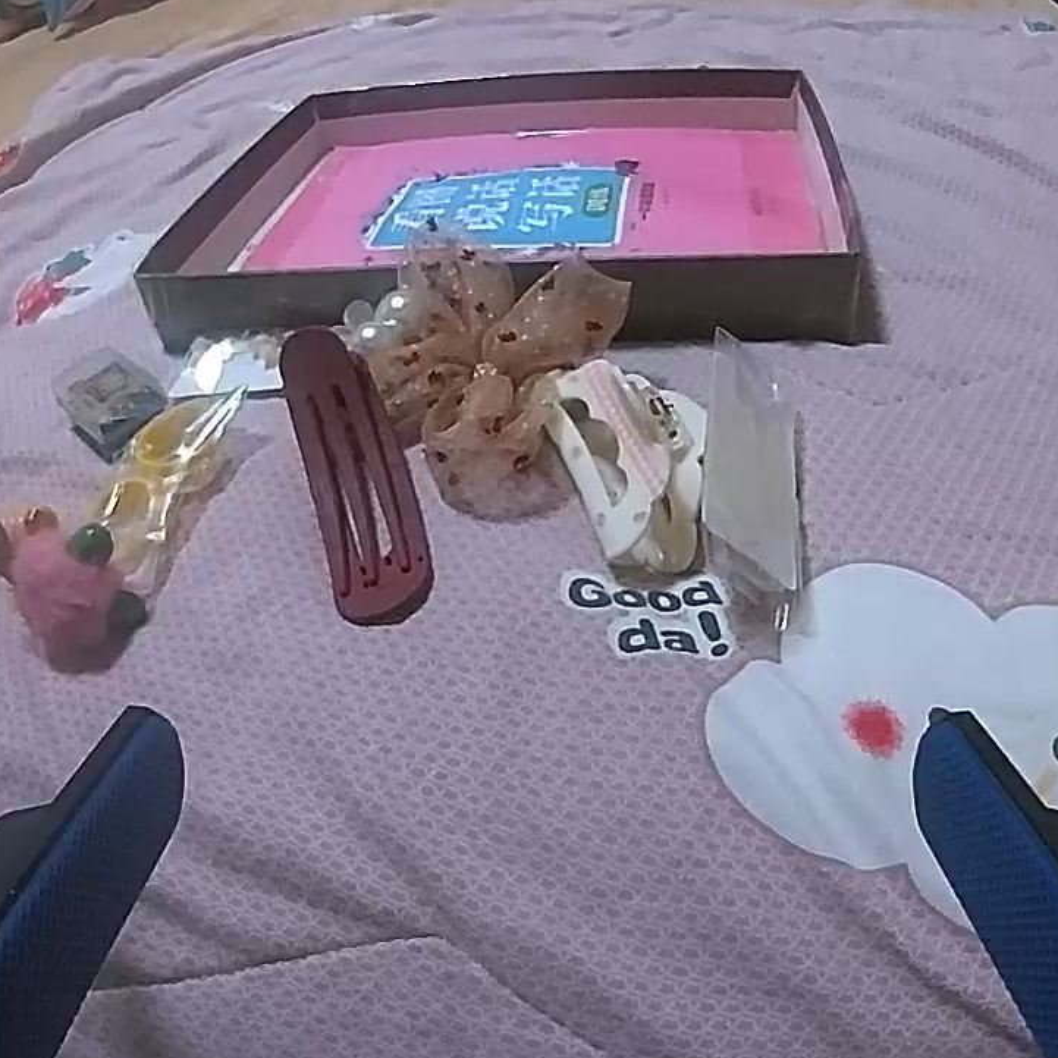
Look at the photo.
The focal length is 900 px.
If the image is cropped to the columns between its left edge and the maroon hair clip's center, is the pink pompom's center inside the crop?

yes

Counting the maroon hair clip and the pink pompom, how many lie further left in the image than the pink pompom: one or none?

none

